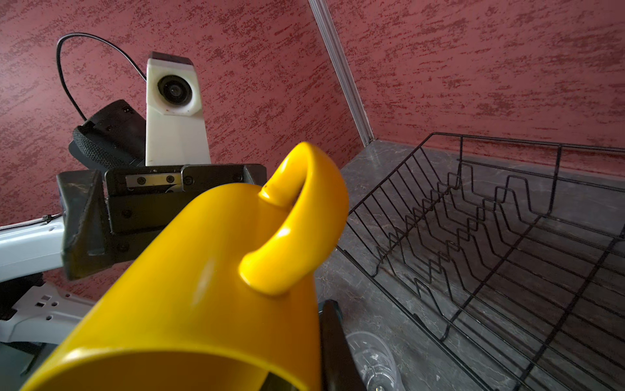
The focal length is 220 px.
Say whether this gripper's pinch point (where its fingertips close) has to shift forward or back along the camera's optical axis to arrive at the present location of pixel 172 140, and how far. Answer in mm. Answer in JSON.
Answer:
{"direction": "forward", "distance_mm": 87}

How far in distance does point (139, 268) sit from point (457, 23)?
588mm

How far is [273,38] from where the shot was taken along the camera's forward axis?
0.64m

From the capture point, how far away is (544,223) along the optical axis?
0.36 m

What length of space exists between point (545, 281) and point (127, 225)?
512mm

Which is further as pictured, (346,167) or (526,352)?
(346,167)

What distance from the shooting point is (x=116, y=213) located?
171 millimetres

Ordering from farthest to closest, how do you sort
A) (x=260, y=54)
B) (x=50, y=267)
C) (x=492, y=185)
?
(x=260, y=54)
(x=492, y=185)
(x=50, y=267)

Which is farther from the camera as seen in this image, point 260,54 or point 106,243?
point 260,54

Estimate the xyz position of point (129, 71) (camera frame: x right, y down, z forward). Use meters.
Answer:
(-0.424, -0.264, 0.516)

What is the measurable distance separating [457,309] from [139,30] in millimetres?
826

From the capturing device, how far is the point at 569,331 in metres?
0.27

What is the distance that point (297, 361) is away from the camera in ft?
0.19

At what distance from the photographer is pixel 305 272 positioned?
60mm

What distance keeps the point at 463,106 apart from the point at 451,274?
0.37 meters

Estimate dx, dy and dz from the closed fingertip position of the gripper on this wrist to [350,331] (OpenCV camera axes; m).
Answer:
(0.075, 0.186, 0.302)

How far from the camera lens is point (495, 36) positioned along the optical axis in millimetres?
390

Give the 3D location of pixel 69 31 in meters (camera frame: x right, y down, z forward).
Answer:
(-0.501, -0.312, 0.458)

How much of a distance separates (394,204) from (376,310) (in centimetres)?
25.2

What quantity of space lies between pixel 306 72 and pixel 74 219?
0.72 meters

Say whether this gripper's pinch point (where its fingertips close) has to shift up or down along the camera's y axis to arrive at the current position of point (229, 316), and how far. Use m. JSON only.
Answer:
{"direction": "up", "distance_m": 0.023}

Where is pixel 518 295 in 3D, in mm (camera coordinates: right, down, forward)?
(303, 140, 316)

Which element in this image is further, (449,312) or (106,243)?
(449,312)

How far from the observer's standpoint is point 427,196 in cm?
52.3

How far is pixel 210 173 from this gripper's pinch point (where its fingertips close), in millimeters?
143

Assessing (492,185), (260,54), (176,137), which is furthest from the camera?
(260,54)

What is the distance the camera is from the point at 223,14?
0.57 meters
